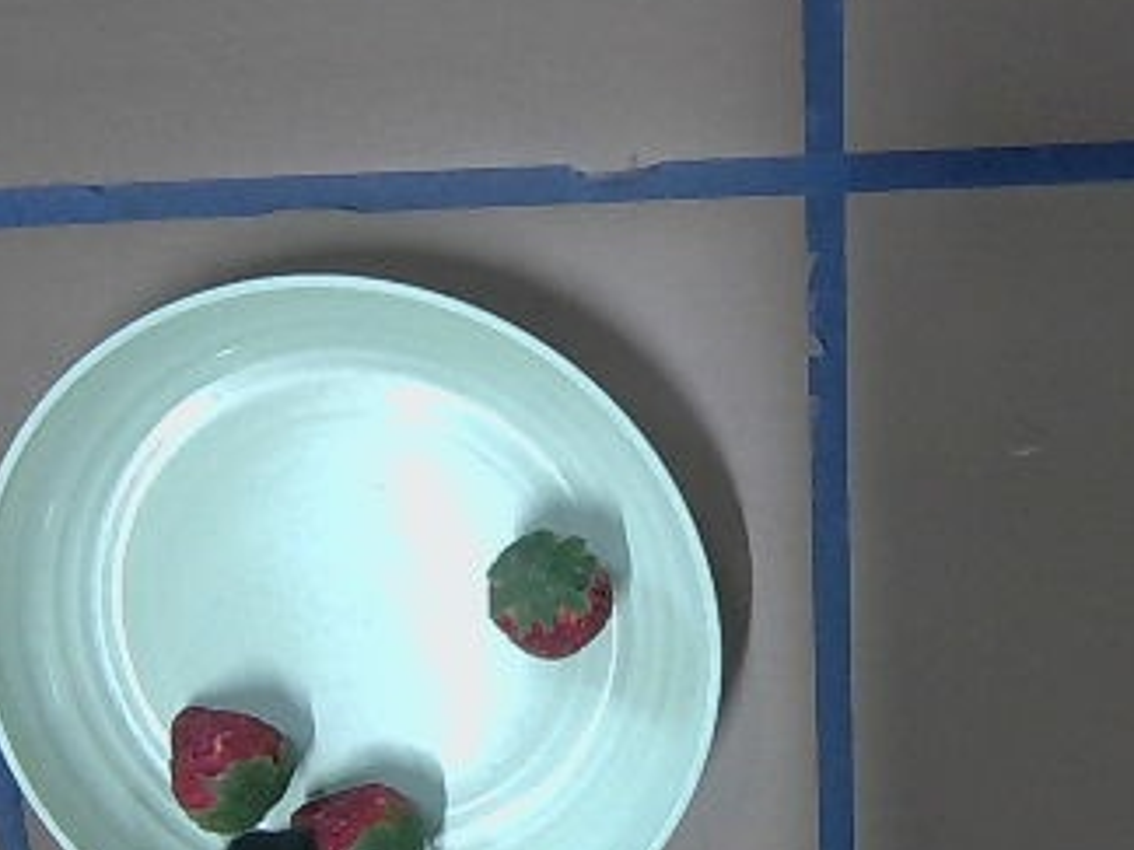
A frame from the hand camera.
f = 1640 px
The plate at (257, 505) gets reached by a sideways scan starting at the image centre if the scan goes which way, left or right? Left.
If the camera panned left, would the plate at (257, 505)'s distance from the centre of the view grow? No.
